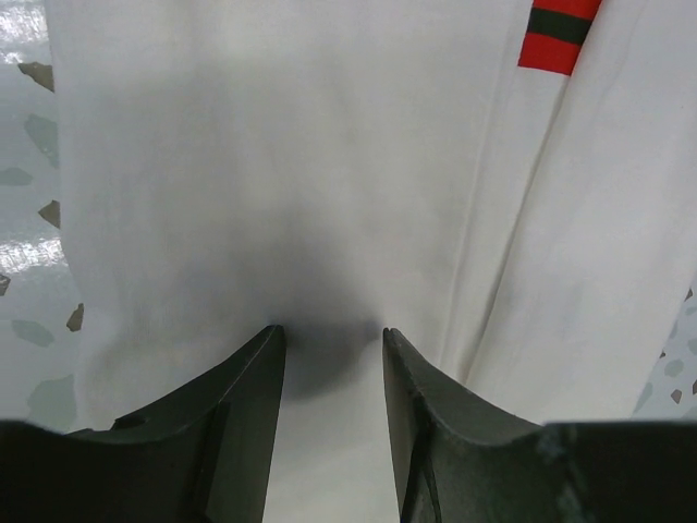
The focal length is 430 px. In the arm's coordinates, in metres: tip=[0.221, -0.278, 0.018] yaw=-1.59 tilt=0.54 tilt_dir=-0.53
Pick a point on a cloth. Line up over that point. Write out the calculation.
Cloth: pixel (340, 169)
Spot straight below the gripper: (326, 323)
Error right in the image ≈ 0.005 m
Error up in the image ≈ 0.056 m
Image right, in the arm's axes = (cos(yaw), sin(yaw)) = (cos(-1.59), sin(-1.59)) = (-0.019, -1.000)
Image up, in the arm's axes = (-sin(yaw), cos(yaw)) = (1.000, -0.019)
Move = error right × image right + error up × image up = 0.005 × (-0.019, -1.000) + 0.056 × (1.000, -0.019) = (0.056, -0.006) m
New position = tip + move = (0.221, -0.278) + (0.056, -0.006) = (0.277, -0.284) m
Distance to move = √(0.056² + (-0.006)²) = 0.056 m
Already lined up (within 0.02 m)? 0.056 ≥ 0.02, so no
